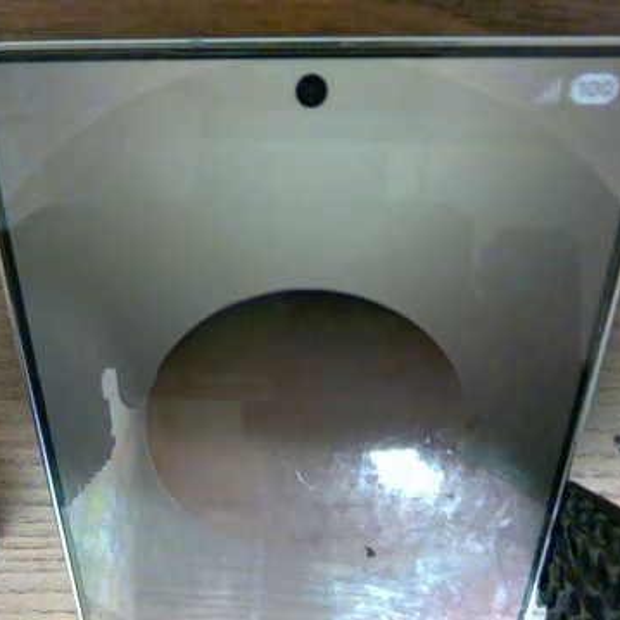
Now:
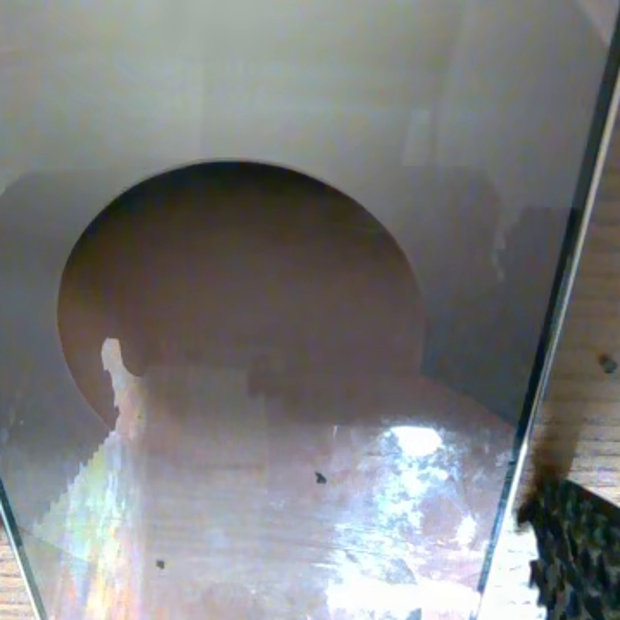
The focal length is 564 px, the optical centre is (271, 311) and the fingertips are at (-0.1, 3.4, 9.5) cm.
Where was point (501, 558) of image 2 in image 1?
[527, 619]
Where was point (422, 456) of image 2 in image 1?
[461, 531]
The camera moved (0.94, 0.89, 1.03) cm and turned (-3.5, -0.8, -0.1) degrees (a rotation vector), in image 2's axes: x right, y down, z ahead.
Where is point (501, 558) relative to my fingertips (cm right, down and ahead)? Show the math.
Match in image 1: (527, 619)
Lens distortion: small
With the camera's turn undone = (527, 619) rotated by (3.5, 0.8, 0.1) degrees = (528, 578)
Shift in x = 528 - 501 = 27 px
Pixels from centre = 528 - 271 = 257 px
Depth = (focal length × move right - pixels from centre × move ahead) / shift = (564 × 0.94 - 257 × 1.03) / 27 = (530.16 - 264.71) / 27 = 265.45 / 27 = 9.8 cm
Right of the camera = (x - centre x) × depth / focal length = (501 - 271) × 9.8 / 564 = 4.0 cm
Down from the camera = (y - centre y) × depth / focal length = (558 - 311) × 9.8 / 564 = 4.3 cm
From the fingertips = (right, down, depth) - fingertips = (4.0, 4.3, 9.8) - (-0.1, 3.4, 9.5) = (4.1, 0.9, 0.3) cm
Between the fingers? maybe
